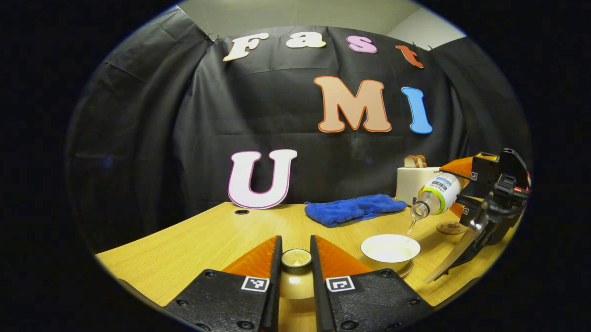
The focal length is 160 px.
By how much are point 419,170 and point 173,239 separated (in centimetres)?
70.6

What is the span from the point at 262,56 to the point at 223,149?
60.1cm

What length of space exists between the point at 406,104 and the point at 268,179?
0.805 m

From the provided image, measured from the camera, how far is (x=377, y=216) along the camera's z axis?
0.406m

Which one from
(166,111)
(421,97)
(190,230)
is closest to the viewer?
(190,230)

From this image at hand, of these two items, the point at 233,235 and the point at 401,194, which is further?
the point at 401,194

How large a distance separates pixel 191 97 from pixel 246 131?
348 mm

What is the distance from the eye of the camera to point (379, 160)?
62.7cm

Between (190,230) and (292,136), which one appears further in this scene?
(292,136)

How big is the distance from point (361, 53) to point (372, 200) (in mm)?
870

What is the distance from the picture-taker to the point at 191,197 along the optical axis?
1.835 ft

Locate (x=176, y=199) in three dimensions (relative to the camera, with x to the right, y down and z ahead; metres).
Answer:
(-0.501, 0.158, 0.519)

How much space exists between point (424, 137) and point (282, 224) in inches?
31.94

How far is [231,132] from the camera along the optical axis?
0.642 meters

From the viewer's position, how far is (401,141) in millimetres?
618

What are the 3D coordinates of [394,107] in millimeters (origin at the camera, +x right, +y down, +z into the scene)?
(483, -327, 615)

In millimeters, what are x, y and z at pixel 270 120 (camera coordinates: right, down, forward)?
(-106, -222, 648)

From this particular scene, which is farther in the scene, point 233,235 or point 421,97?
point 421,97

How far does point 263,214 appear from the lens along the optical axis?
480mm

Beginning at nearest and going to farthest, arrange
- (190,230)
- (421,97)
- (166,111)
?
(190,230) → (166,111) → (421,97)

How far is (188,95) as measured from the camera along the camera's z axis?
550mm

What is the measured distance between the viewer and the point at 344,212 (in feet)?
1.256

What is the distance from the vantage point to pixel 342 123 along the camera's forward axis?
2.059 feet
